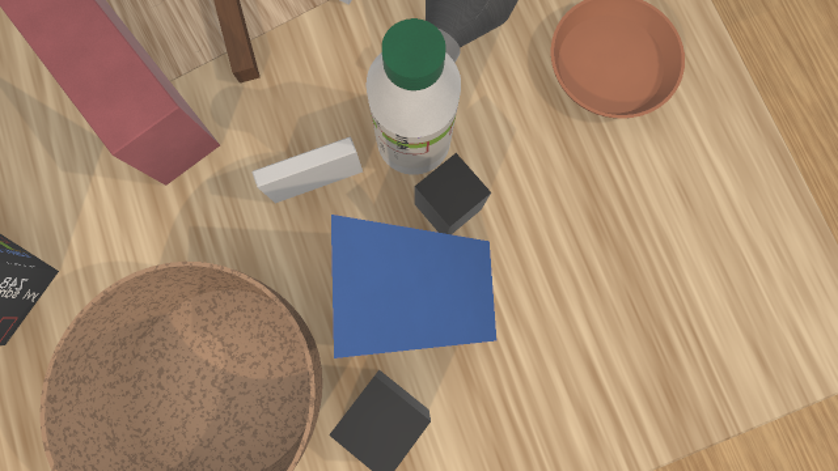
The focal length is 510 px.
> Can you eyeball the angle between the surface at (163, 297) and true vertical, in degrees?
11 degrees
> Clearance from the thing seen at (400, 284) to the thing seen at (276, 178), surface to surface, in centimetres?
4.7 cm
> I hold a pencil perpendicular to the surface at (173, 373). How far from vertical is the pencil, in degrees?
0 degrees
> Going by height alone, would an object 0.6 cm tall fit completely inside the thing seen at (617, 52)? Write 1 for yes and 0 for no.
1
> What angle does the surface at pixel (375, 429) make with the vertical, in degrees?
90 degrees
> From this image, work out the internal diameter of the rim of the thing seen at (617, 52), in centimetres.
8.8 cm
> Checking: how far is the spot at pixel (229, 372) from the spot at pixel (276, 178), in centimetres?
12.6 cm
